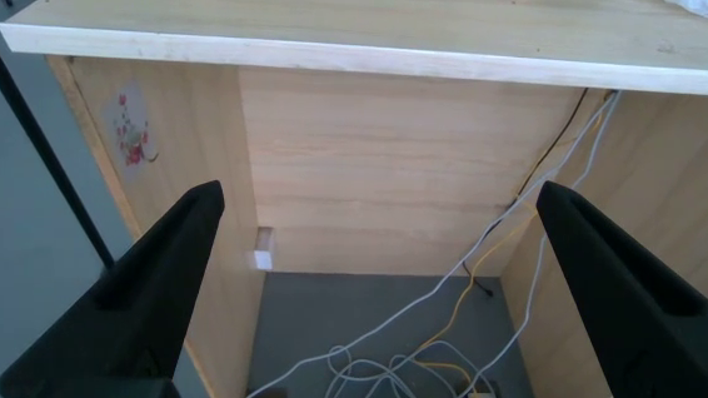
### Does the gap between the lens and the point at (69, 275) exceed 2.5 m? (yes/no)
No

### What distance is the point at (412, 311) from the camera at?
Approximately 1.2 m

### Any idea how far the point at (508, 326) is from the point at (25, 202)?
Approximately 1.5 m

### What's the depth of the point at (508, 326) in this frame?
Approximately 1.2 m

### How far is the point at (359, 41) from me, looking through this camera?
Approximately 0.3 m

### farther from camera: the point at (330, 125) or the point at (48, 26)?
The point at (330, 125)

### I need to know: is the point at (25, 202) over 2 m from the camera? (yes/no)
No

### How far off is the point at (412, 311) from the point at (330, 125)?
Approximately 0.6 m

